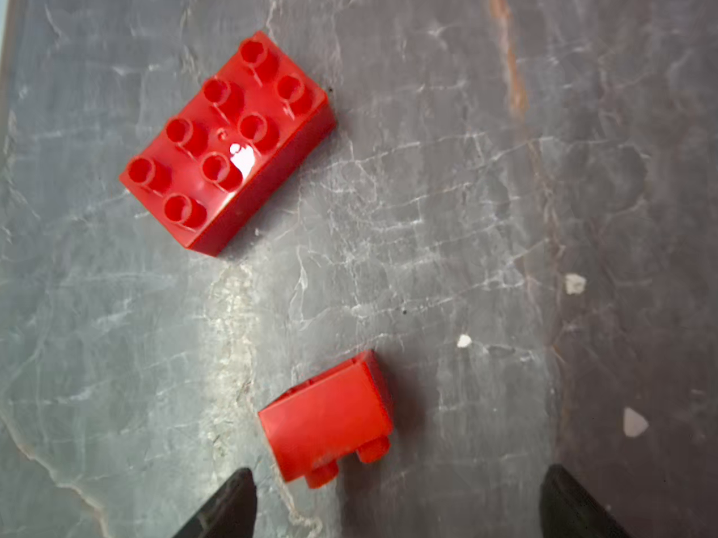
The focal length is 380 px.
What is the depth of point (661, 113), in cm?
13.9
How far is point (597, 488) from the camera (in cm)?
12.9
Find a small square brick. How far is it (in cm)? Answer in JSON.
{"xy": [325, 419], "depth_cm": 10.1}
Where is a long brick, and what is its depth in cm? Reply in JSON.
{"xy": [228, 142], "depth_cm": 12.0}
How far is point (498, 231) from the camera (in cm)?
13.7
